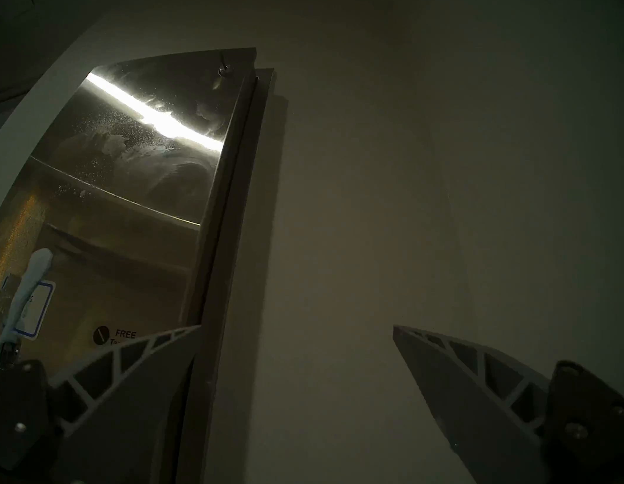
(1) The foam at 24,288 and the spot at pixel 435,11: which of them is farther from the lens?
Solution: the spot at pixel 435,11
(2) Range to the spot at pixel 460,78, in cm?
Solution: ~49.0 cm
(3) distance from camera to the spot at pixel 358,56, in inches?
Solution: ~20.5 in
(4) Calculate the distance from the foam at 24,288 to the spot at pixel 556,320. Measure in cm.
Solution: ~56.5 cm
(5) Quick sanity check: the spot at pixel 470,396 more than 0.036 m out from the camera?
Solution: yes
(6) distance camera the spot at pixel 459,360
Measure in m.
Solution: ~0.080 m
